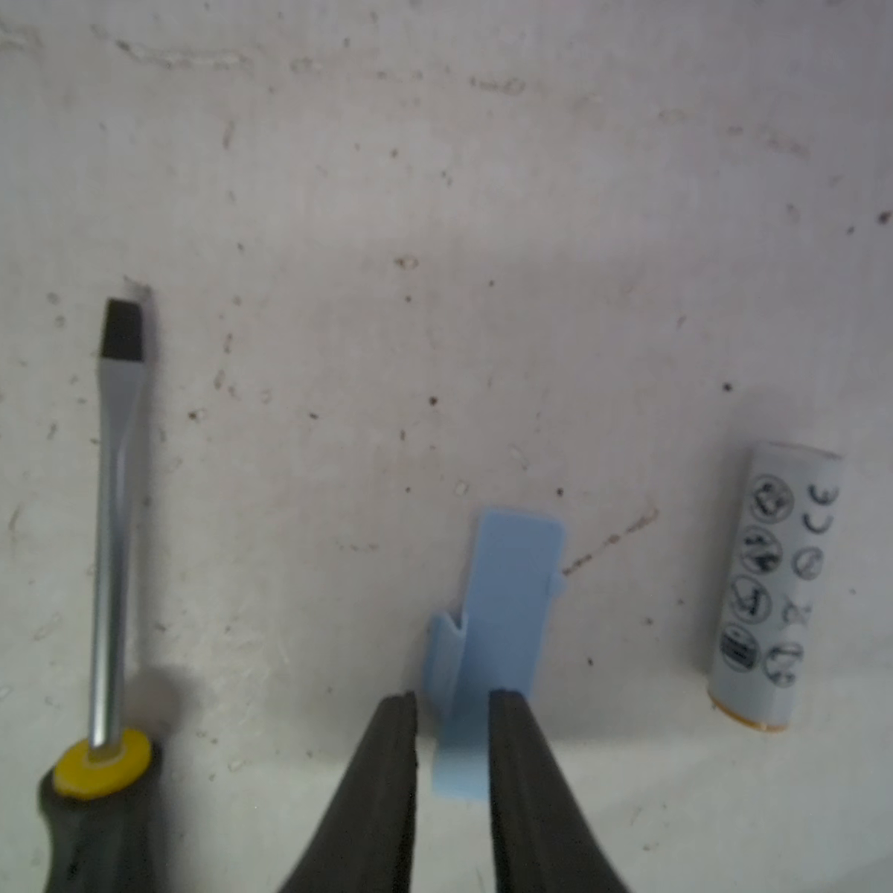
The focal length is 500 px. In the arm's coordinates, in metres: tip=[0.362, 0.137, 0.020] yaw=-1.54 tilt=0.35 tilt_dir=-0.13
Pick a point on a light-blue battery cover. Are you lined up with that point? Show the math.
Light-blue battery cover: at (508, 589)
Spot straight below the gripper: (449, 705)
Error right in the image ≈ 0.011 m
Error up in the image ≈ 0.023 m
Image right, in the arm's axes = (cos(yaw), sin(yaw)) = (cos(-1.54), sin(-1.54)) = (0.031, -1.000)
Image up, in the arm's axes = (-sin(yaw), cos(yaw)) = (1.000, 0.031)
Move = error right × image right + error up × image up = 0.011 × (0.031, -1.000) + 0.023 × (1.000, 0.031) = (0.023, -0.010) m
New position = tip + move = (0.362, 0.137) + (0.023, -0.010) = (0.385, 0.127) m
Distance to move = √(0.023² + (-0.010)²) = 0.025 m
Lined up (within 0.02 m)? 0.025 ≥ 0.02, so no
